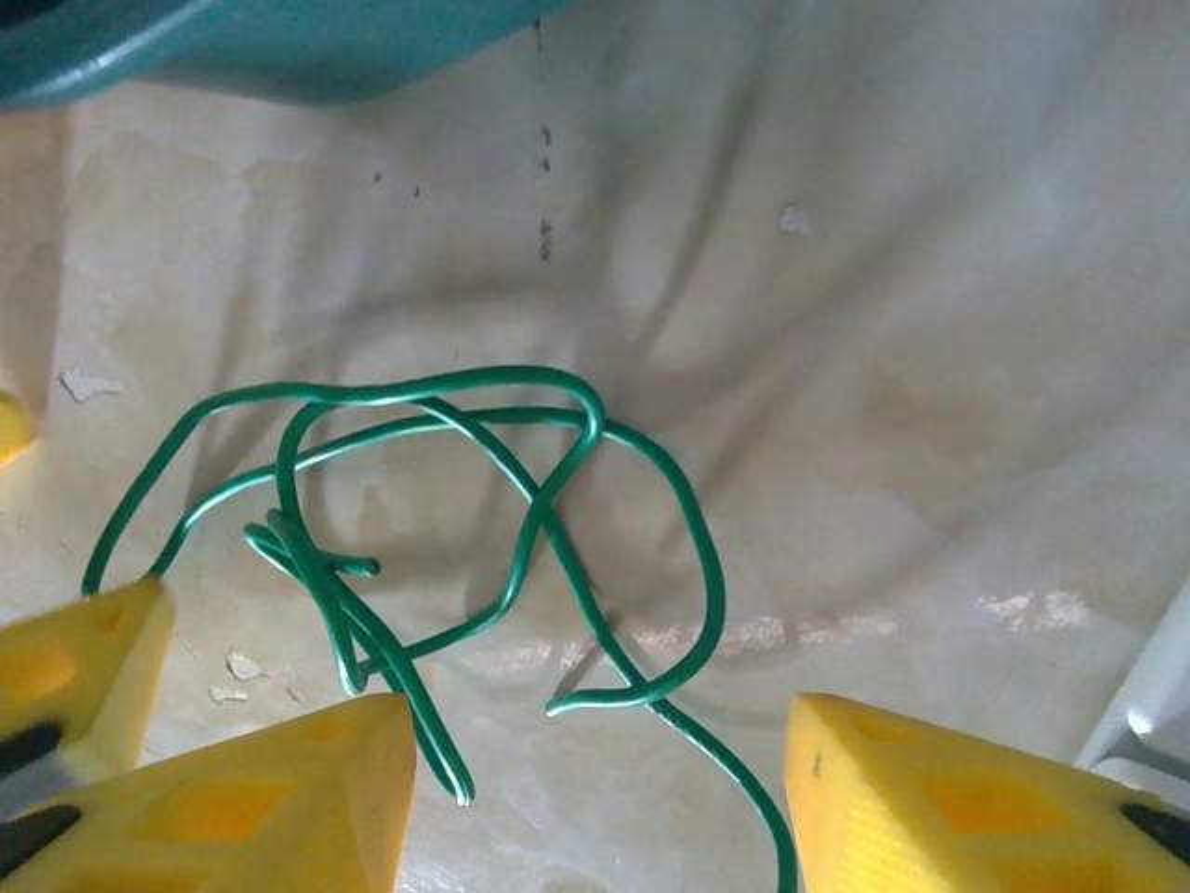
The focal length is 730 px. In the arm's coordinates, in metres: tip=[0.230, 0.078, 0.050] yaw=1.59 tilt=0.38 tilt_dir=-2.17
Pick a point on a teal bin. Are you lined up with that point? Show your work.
Teal bin: pixel (287, 51)
Spot straight below the gripper: (670, 596)
Offset right in the image ≈ -0.035 m
Offset up in the image ≈ 0.081 m
Image right, in the arm's axes = (cos(yaw), sin(yaw)) = (cos(1.59), sin(1.59)) = (-0.019, 1.000)
Image up, in the arm's axes = (-sin(yaw), cos(yaw)) = (-1.000, -0.019)
Move = offset right × image right + offset up × image up = -0.035 × (-0.019, 1.000) + 0.081 × (-1.000, -0.019) = (-0.080, -0.037) m
Target = tip + move = (0.230, 0.078) + (-0.080, -0.037) = (0.150, 0.041) m
Length of the move = √((-0.080)² + (-0.037)²) = 0.088 m
Lined up (within 0.02 m)? 0.088 ≥ 0.02, so no
